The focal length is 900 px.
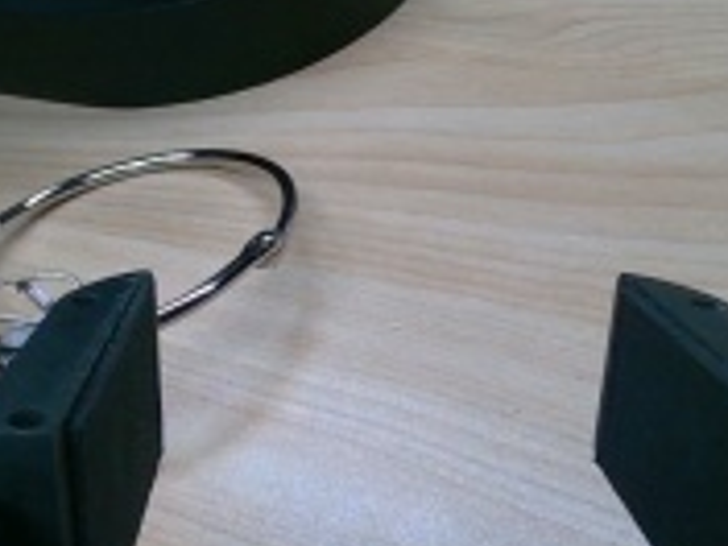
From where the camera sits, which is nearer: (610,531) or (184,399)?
(610,531)

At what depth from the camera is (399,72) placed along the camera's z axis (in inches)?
9.92

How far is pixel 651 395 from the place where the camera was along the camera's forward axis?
9.3cm

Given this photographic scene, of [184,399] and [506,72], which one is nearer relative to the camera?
[184,399]

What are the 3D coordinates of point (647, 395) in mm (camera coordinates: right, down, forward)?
(29, 13, 95)

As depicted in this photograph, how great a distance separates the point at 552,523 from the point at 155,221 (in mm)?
123

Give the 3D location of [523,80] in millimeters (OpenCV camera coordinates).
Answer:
(41, -50, 240)

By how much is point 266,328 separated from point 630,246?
0.257 feet

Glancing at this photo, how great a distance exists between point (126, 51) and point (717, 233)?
15.7 cm

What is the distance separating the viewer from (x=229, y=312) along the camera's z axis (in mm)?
195

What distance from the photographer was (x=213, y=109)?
0.829ft

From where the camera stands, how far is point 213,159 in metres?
0.23

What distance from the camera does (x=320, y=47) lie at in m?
0.26

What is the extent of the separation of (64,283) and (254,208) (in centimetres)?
4.9

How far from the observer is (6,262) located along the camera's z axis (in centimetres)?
21.8

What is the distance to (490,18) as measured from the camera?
0.868 ft

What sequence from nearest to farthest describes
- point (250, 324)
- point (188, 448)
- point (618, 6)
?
point (188, 448), point (250, 324), point (618, 6)

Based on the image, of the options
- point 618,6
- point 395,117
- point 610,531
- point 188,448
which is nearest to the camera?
point 610,531

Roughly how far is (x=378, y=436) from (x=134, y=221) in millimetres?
93

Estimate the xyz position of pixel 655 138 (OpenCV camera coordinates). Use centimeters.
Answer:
(6.8, -3.1, 21.6)

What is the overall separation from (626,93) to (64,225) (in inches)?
5.70

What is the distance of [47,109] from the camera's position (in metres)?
0.27

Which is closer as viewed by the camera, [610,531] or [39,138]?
[610,531]
